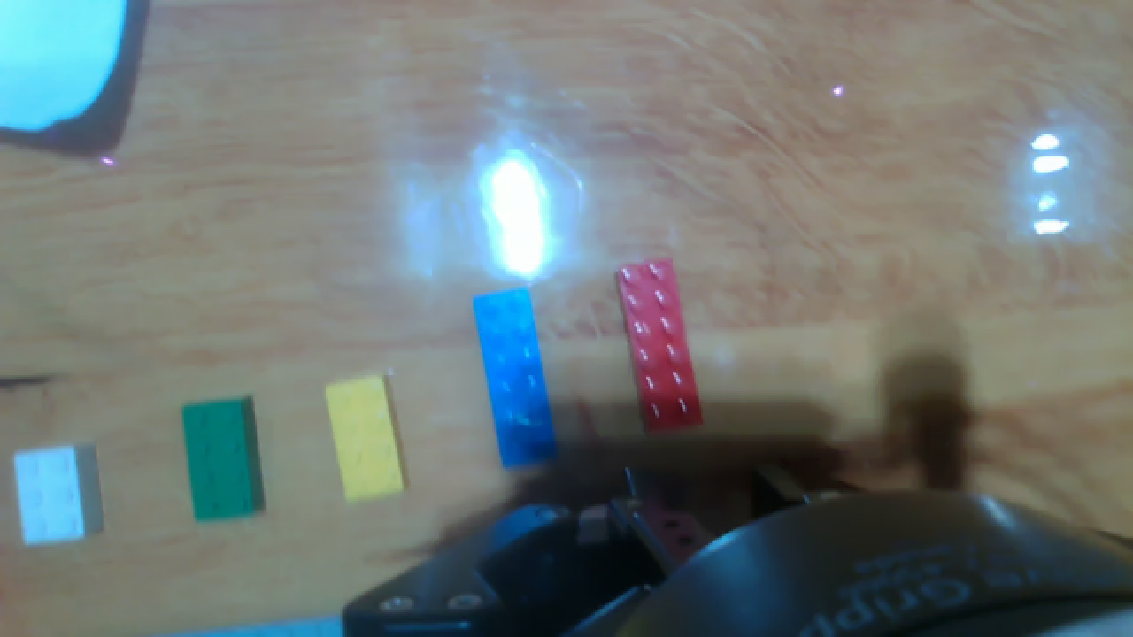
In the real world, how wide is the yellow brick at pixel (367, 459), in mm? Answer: 17 millimetres.
